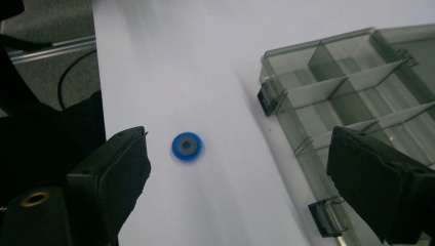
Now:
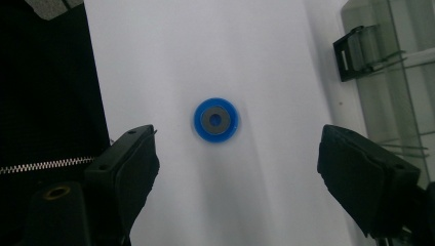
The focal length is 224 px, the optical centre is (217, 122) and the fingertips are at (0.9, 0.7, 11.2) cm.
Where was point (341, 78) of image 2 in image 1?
[266, 115]
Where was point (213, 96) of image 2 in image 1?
[185, 132]
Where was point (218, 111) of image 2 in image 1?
[188, 139]
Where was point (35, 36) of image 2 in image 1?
[52, 117]
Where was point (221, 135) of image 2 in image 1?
[190, 155]
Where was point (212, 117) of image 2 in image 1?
[184, 143]
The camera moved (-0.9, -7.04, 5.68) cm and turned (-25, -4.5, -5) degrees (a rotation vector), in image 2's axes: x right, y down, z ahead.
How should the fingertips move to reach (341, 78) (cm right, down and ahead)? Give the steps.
Match in image 1: (266, 115)
Lens distortion: small
Without the rotation = (266, 115) rotated by (25, 4.5, 5) degrees = (297, 14)
Disparity in y = 14 − 78 = -64 px
Pixels from centre = 14 − 122 = -108 px
Depth = (focal length × move down − pixels from centre × move ahead) / disparity = (224 × (-7.04) − (-108) × 5.68) / (-64) = (-1576.96 − (-613.44)) / (-64) = -963.52 / (-64) = 15.1 cm
Right of the camera = (x − centre x) × depth / focal length = (341 − 217) × 15.1 / 224 = 8.4 cm
Down from the camera = (y − centre y) × depth / focal length = (78 − 122) × 15.1 / 224 = -3.0 cm
From the fingertips = (right, down, depth) − fingertips = (8.4, -3.0, 15.1) − (0.9, 0.7, 11.2) = (7.5, -3.7, 3.9) cm
Between the fingers? no
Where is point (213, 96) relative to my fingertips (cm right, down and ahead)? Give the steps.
Match in image 1: (185, 132)
Lens distortion: small
Without the rotation = (185, 132) rotated by (25, 4.5, 5) degrees = (205, 28)
Disparity in y = 28 − 96 = -68 px
Pixels from centre = 28 − 122 = -94 px
Depth = (focal length × move down − pixels from centre × move ahead) / disparity = (224 × (-7.04) − (-94) × 5.68) / (-68) = (-1576.96 − (-533.92)) / (-68) = -1043.04 / (-68) = 15.3 cm
Right of the camera = (x − centre x) × depth / focal length = (213 − 217) × 15.3 / 224 = -0.3 cm
Down from the camera = (y − centre y) × depth / focal length = (96 − 122) × 15.3 / 224 = -1.8 cm
From the fingertips = (right, down, depth) − fingertips = (-0.3, -1.8, 15.3) − (0.9, 0.7, 11.2) = (-1.2, -2.5, 4.1) cm
Between the fingers? no
